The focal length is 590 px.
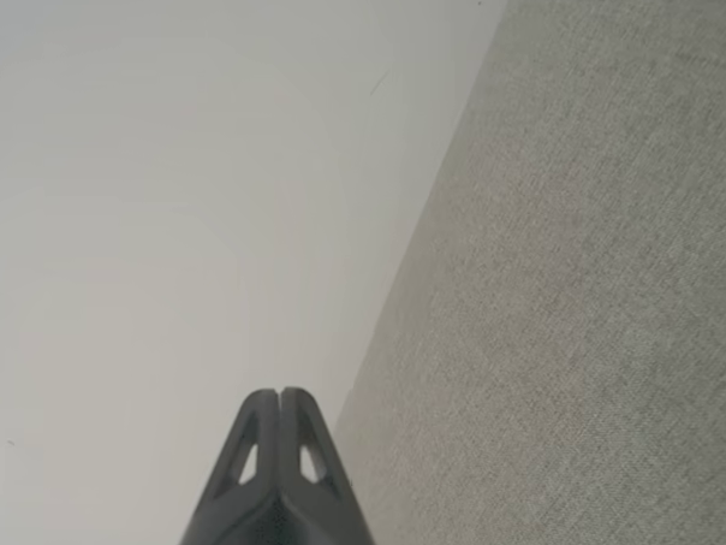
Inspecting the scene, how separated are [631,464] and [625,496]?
1.0 centimetres

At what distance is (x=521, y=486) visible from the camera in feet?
0.805

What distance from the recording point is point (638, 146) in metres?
0.224

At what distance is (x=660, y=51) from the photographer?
0.737 feet

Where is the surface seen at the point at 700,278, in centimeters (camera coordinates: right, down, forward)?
(9.7, 0.2, 18.8)

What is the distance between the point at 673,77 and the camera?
0.216 meters

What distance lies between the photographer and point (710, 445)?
173 mm

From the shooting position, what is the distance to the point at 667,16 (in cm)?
22.5

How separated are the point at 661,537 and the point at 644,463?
0.021m

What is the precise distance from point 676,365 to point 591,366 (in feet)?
0.120

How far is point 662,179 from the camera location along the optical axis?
0.689ft

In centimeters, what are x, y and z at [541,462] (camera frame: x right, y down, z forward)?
(6.8, 7.4, 23.8)

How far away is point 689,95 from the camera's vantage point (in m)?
0.207

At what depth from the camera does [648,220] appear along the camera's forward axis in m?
0.212

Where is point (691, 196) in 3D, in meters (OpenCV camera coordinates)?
(0.099, -0.022, 0.197)
